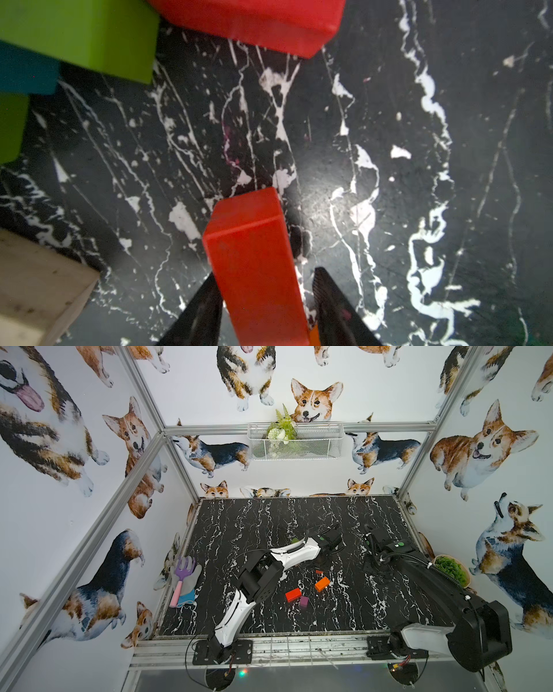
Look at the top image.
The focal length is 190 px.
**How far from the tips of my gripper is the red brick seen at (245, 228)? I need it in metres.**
Approximately 0.045 m

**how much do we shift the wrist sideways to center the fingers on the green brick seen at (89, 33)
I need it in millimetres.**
Left by 47 mm

